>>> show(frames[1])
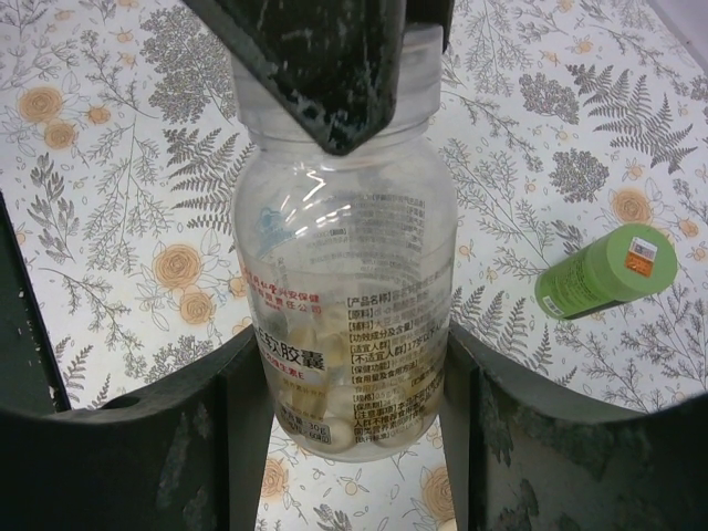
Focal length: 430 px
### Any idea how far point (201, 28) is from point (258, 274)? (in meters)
0.460 metres

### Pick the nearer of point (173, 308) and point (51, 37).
Point (173, 308)

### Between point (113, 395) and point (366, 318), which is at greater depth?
Point (113, 395)

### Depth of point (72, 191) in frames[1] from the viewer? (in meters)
0.386 metres

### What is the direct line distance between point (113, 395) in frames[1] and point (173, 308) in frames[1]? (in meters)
0.081 metres

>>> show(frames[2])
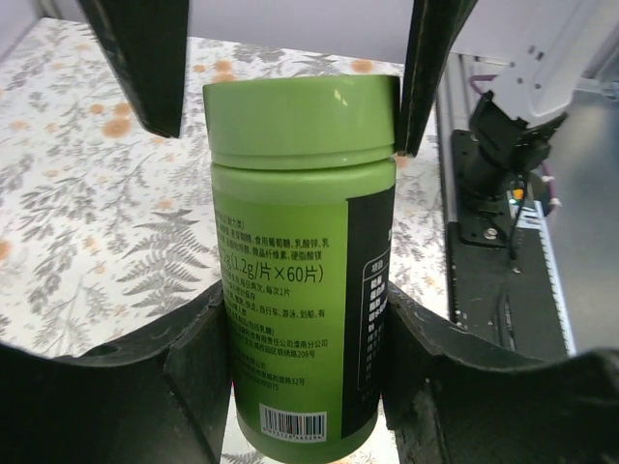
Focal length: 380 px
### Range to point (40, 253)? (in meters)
0.432 metres

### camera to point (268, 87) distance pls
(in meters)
0.076 metres

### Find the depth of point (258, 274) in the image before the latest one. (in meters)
0.088 metres

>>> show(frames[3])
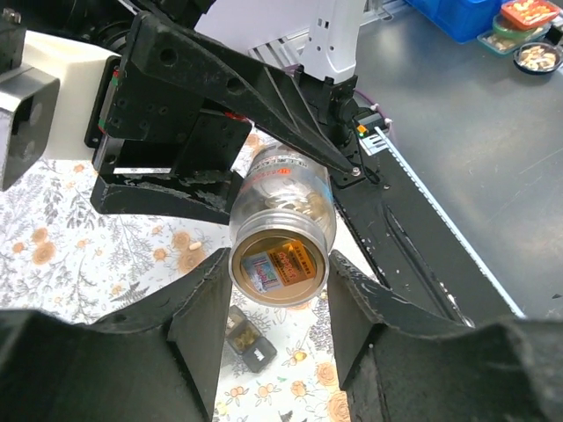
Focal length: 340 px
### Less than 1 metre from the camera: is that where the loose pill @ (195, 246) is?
Yes

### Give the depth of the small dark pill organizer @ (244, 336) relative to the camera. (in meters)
0.441 metres

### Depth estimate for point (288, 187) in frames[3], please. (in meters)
0.149 metres

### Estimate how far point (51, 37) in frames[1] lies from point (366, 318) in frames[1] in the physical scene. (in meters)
0.523 metres

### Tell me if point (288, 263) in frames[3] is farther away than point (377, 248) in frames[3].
No

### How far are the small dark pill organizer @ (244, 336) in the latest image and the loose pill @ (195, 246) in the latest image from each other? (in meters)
0.167 metres

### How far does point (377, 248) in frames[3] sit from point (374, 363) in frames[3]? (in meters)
0.434 metres

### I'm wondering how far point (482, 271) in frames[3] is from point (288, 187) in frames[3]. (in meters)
0.411 metres

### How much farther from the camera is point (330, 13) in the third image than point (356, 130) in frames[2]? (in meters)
0.318 metres

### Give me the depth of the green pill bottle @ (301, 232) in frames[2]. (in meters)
0.086 metres

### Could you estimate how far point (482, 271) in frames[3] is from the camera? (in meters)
0.453 metres

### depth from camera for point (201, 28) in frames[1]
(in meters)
0.446 metres

